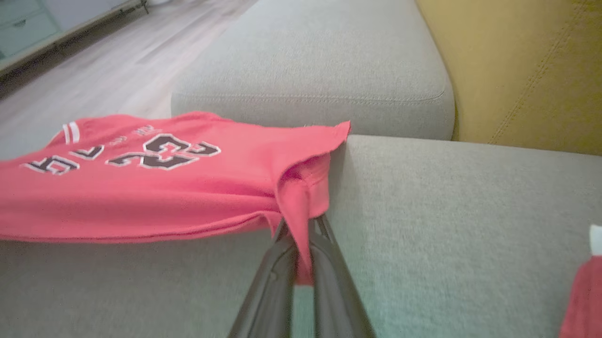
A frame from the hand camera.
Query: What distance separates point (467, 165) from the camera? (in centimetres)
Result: 22.6
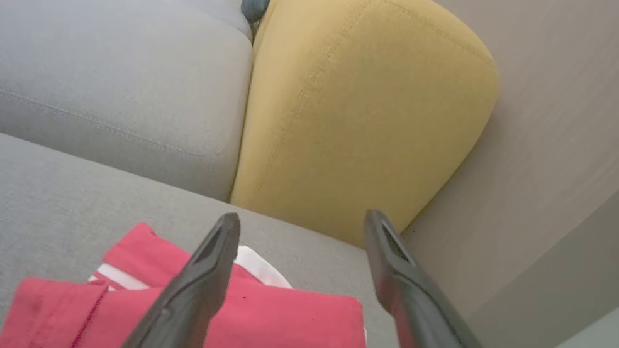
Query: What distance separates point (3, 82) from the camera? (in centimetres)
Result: 41.9
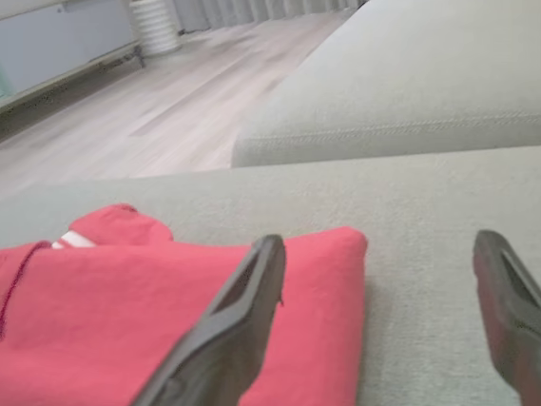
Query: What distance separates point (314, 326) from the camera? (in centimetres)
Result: 20.1
